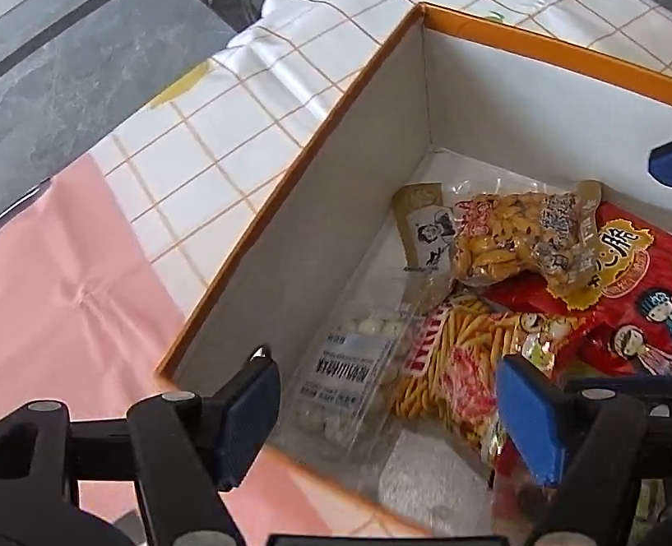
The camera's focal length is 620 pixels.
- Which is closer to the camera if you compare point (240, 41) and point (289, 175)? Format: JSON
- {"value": "point (289, 175)"}
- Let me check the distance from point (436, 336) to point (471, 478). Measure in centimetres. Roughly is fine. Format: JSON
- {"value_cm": 7}
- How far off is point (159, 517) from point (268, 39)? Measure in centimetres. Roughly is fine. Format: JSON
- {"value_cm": 42}
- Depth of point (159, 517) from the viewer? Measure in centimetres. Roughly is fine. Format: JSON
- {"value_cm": 7}
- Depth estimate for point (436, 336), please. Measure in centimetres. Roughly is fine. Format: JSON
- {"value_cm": 27}
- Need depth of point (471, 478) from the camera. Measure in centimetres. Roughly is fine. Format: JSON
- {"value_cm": 27}
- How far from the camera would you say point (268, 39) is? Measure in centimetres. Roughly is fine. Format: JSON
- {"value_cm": 43}
